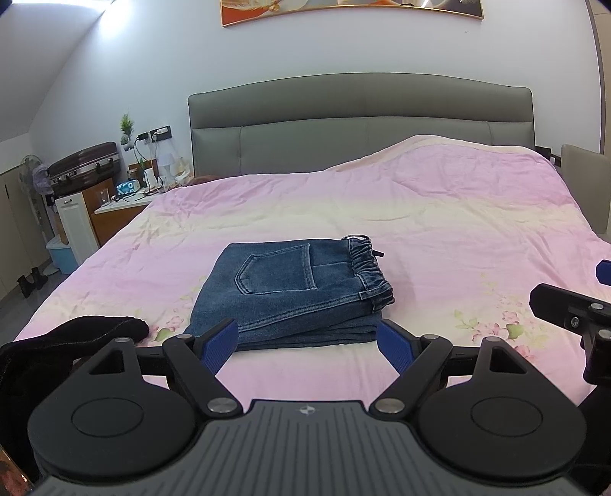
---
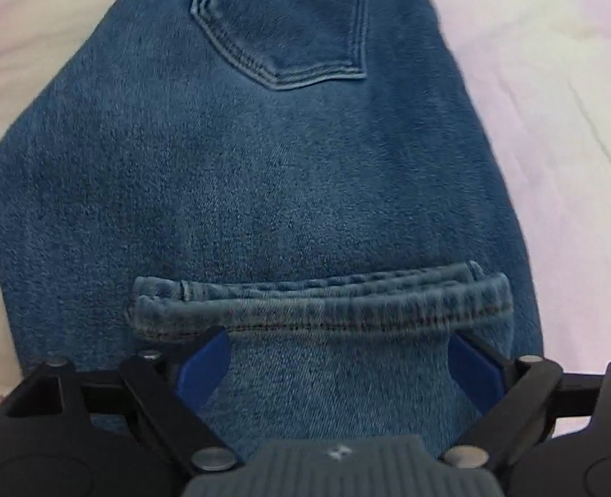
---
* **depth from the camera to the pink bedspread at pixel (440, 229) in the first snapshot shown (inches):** 26
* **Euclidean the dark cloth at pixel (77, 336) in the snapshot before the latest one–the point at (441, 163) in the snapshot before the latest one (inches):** 47
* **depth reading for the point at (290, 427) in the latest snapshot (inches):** 6
